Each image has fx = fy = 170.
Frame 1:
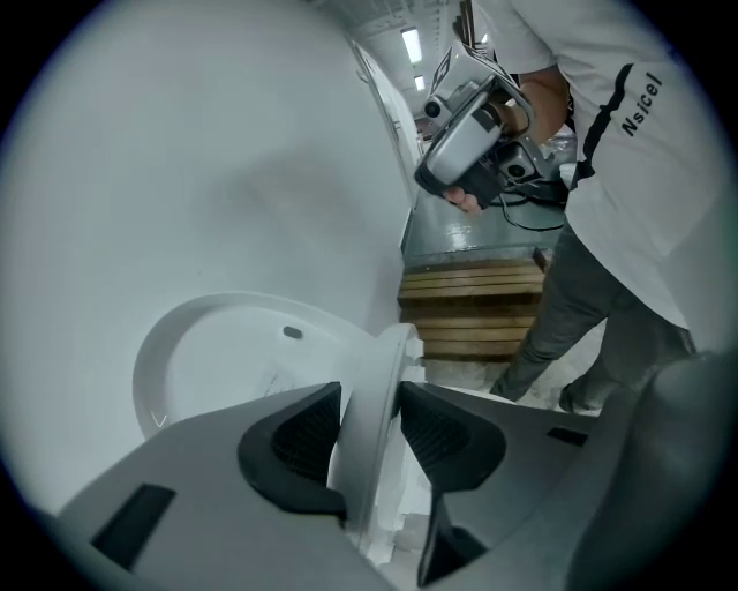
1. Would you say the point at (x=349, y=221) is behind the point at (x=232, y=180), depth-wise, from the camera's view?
yes
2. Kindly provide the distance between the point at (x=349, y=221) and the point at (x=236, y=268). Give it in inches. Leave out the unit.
19.7
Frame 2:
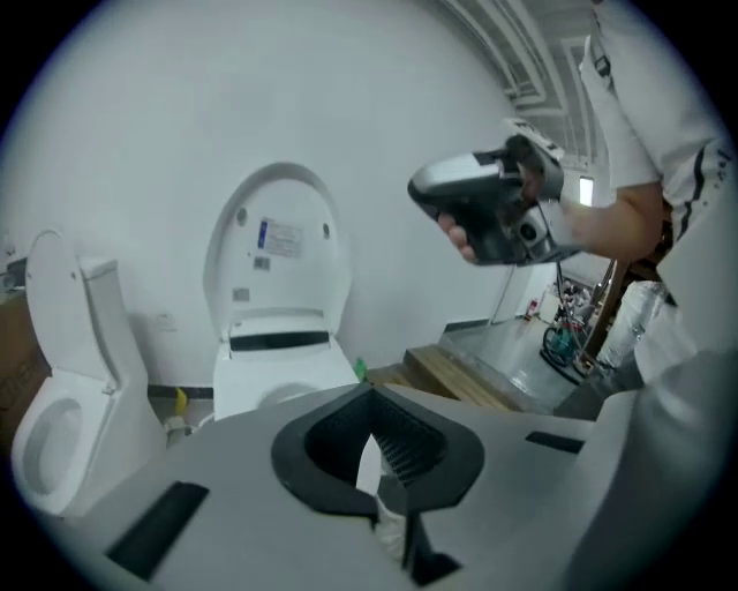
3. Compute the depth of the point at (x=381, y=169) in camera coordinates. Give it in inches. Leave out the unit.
25.2
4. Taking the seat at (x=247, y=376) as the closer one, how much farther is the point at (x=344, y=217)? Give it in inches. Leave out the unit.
11.2
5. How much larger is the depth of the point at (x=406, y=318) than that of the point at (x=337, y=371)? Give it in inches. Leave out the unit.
21.9
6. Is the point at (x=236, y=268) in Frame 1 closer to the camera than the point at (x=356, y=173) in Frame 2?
yes
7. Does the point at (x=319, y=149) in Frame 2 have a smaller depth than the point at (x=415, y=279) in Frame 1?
yes
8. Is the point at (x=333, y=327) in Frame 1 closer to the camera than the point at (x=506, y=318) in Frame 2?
yes
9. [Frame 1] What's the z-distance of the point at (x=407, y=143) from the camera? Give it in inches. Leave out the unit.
82.2
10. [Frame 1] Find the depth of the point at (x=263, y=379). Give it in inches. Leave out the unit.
10.0
